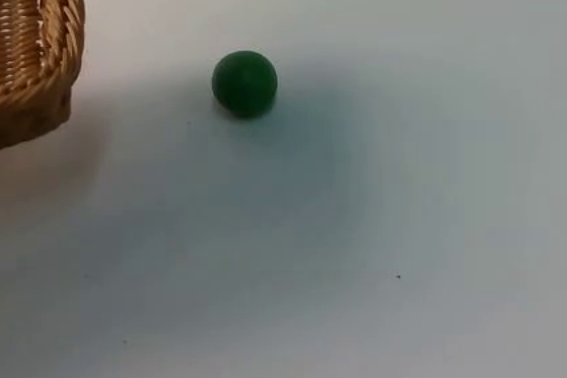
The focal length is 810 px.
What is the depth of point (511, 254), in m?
0.467
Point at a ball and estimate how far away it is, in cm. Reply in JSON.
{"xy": [244, 83], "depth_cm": 53.2}
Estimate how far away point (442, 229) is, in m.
0.483
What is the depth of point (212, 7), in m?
0.643
